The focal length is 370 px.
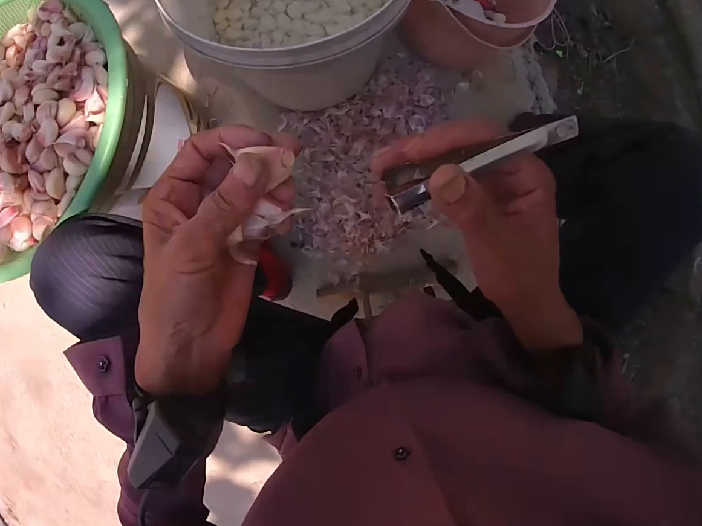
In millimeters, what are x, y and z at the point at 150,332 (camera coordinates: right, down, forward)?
(-107, 38, 177)

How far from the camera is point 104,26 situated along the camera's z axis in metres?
0.260

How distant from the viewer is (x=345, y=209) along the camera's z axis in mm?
661

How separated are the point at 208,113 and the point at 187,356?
606 millimetres

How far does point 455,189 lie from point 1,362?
1.332 m

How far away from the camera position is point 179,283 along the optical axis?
0.537 feet

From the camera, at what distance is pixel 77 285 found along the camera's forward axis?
0.742ft

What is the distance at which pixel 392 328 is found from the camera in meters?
0.354

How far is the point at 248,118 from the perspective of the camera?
665 mm

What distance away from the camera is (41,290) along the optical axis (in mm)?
224

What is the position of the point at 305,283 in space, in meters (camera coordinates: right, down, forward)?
(-0.087, 0.039, 0.714)

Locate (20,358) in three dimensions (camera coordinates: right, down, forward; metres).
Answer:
(-0.976, 0.285, 0.756)

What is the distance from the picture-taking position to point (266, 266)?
0.625 meters

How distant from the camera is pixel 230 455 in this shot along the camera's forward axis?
783 mm
